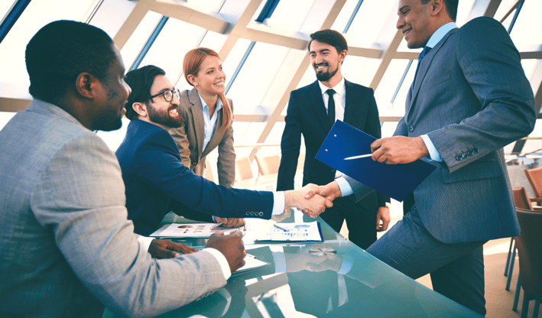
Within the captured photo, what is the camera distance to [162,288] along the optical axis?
0.67 m

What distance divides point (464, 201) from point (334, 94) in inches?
51.0

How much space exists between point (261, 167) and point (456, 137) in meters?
4.13

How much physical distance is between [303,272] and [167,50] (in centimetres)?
922

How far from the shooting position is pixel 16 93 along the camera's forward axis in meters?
4.36

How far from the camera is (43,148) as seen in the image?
24.3 inches

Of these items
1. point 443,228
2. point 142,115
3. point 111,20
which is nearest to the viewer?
point 443,228

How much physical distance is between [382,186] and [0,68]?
837 cm

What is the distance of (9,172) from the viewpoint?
2.05 ft

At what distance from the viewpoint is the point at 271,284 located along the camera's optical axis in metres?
0.87

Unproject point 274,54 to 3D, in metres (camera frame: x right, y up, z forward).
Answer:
(0.11, 3.05, 9.38)

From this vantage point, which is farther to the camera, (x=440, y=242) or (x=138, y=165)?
(x=138, y=165)

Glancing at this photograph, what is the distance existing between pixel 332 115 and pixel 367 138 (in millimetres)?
1026

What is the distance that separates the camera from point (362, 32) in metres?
9.73

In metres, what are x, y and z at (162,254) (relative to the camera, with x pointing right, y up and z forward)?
(-0.35, -0.31, 1.04)

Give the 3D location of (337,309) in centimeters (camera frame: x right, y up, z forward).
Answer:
(15, -34, 73)

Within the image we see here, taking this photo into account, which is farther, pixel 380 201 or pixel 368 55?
pixel 368 55

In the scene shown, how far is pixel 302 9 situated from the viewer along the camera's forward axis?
8.03m

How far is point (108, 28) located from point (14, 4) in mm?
1082

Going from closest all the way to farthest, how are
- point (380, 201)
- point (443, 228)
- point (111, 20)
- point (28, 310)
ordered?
1. point (28, 310)
2. point (443, 228)
3. point (380, 201)
4. point (111, 20)

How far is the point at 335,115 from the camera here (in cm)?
216

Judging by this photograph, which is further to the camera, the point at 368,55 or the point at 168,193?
the point at 368,55

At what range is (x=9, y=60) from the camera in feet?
20.8
